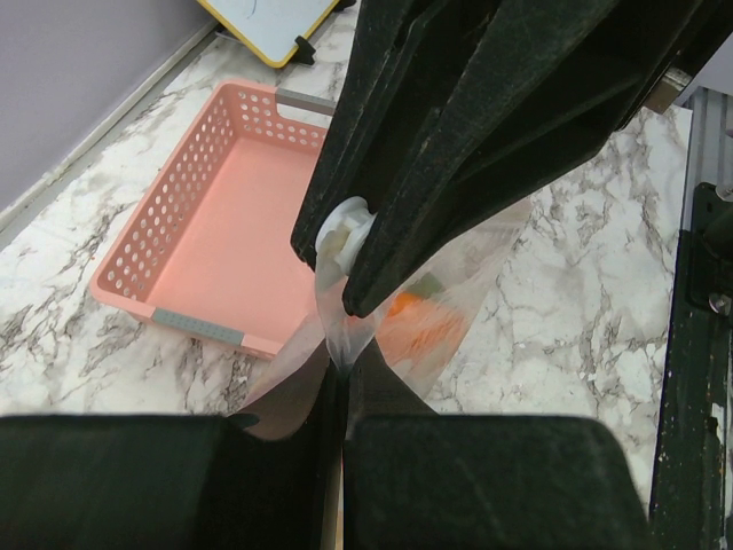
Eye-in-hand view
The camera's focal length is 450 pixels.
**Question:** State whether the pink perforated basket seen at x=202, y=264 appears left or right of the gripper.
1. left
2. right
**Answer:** 1

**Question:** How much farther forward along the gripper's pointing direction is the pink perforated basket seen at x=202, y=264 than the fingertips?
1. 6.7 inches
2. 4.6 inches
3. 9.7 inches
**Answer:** 3

